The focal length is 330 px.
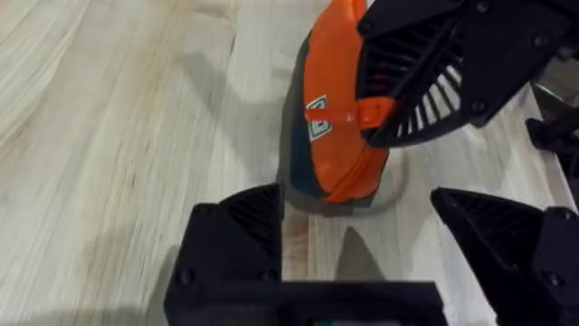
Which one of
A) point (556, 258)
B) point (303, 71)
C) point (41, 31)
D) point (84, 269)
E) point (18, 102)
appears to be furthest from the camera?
point (303, 71)

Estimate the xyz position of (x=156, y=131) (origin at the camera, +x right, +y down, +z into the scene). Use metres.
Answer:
(-0.108, -0.029, 0.275)

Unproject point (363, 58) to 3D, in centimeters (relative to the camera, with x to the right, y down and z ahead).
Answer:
(4.4, -6.2, 19.1)

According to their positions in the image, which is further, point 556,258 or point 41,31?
point 41,31

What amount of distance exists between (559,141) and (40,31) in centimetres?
58.8

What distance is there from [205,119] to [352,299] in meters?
0.229

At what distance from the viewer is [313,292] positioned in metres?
0.105

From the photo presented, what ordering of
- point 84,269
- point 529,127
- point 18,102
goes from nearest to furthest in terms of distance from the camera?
1. point 84,269
2. point 18,102
3. point 529,127

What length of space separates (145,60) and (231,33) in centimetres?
9.3

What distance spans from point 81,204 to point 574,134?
1.818 ft

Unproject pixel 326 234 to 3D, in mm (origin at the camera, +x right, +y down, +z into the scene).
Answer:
(34, 59, 286)

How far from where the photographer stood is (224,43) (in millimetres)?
335

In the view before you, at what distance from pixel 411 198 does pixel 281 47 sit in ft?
0.685

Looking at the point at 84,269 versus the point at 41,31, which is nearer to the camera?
the point at 84,269

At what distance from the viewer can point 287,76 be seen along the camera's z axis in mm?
344

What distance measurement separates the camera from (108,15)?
30.6 cm

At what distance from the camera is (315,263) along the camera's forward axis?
0.272 metres

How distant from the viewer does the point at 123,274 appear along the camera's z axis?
0.743 feet

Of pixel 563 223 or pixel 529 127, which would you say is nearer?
pixel 563 223

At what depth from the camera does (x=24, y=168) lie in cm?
23.4

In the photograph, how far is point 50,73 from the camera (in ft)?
0.875

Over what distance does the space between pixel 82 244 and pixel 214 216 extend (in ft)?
0.442

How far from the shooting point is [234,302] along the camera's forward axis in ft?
0.353
